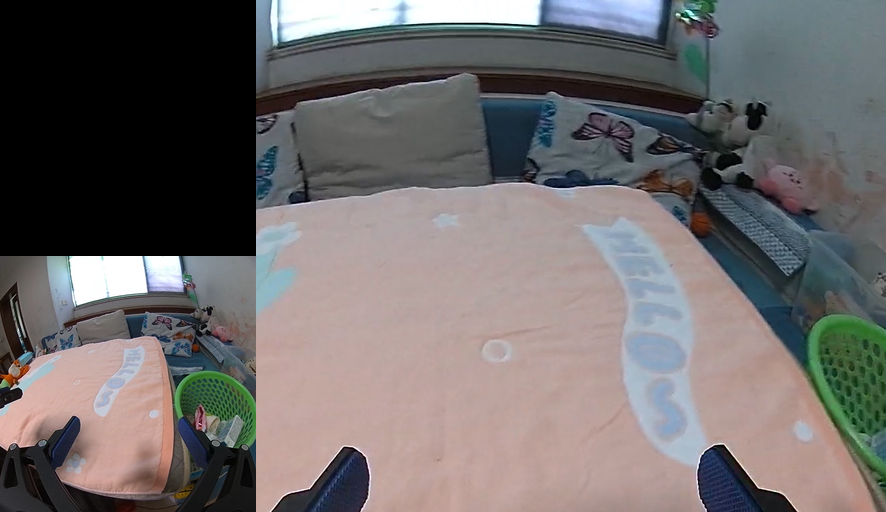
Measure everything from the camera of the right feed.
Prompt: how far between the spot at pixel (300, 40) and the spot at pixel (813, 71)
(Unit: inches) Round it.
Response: Straight line: 88 inches.

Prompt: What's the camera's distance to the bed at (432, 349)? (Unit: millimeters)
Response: Roughly 326 millimeters from the viewpoint.

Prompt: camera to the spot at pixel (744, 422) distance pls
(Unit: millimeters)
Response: Close to 301 millimeters.

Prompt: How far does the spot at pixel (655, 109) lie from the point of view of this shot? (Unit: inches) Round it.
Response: Somewhere near 68 inches.

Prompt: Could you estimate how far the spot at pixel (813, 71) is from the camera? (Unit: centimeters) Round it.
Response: The spot at pixel (813, 71) sits about 116 centimeters away.

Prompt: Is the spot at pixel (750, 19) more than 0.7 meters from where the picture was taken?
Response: Yes

